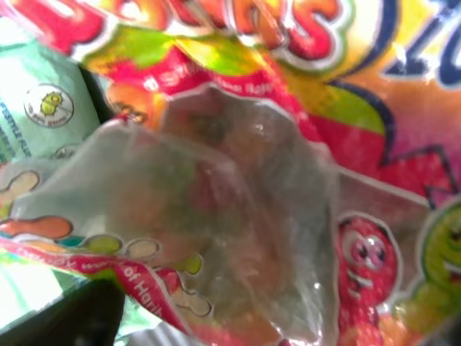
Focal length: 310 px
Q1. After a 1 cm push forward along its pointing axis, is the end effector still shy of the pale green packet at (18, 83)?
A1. Yes.

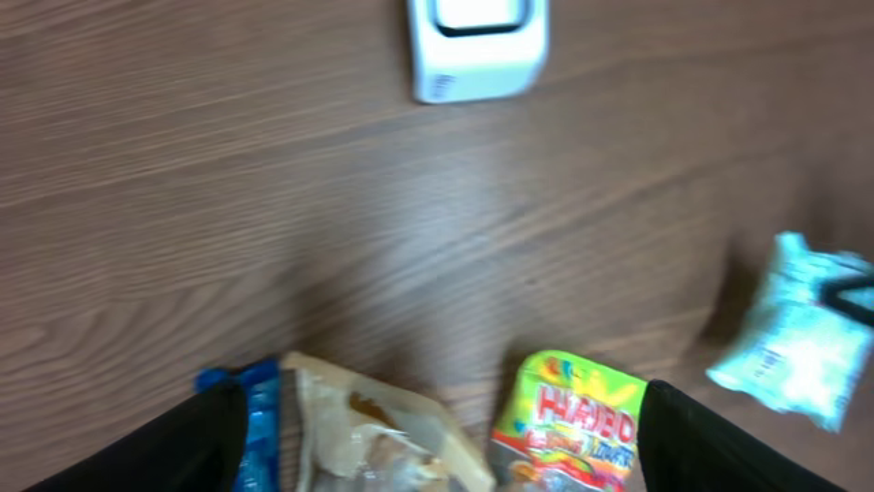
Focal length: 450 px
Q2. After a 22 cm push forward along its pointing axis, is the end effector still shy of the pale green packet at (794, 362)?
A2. No.

